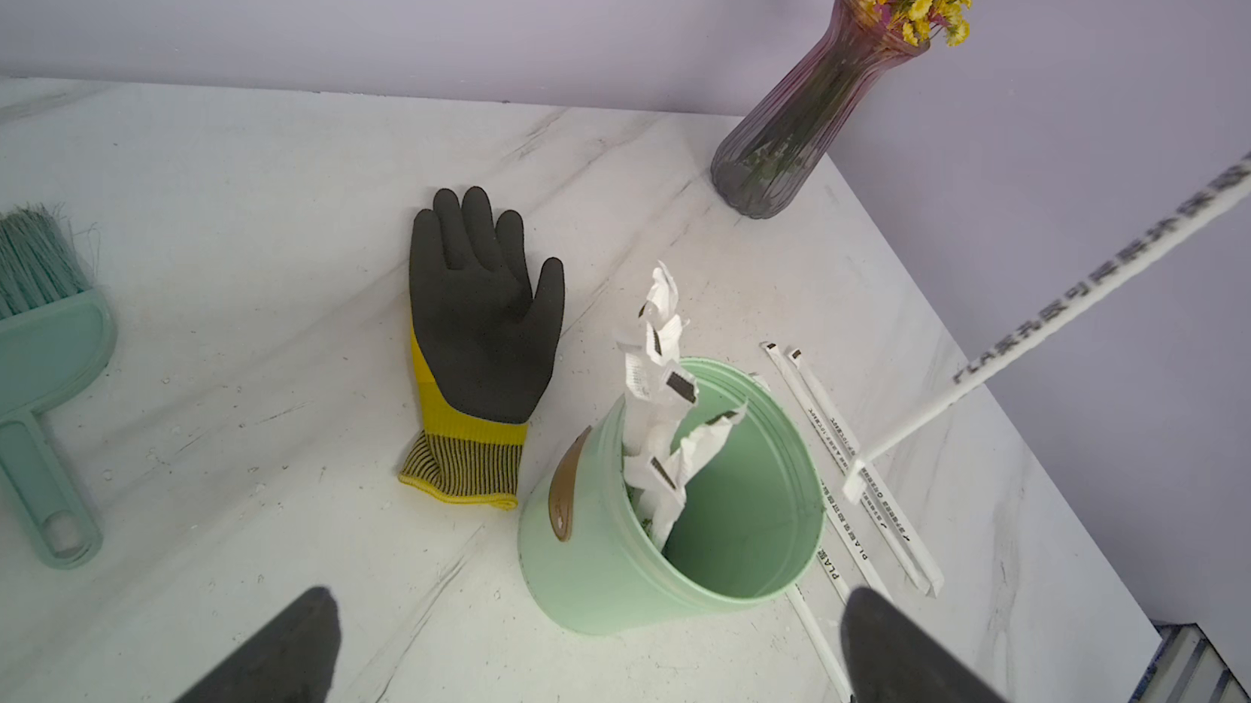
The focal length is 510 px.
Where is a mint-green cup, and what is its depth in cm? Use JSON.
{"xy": [601, 578], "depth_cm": 23.2}
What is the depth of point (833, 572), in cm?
40.6
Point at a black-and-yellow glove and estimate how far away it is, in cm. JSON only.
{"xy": [485, 328], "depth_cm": 37.2}
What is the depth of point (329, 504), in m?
0.30
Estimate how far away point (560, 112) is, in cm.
55.3
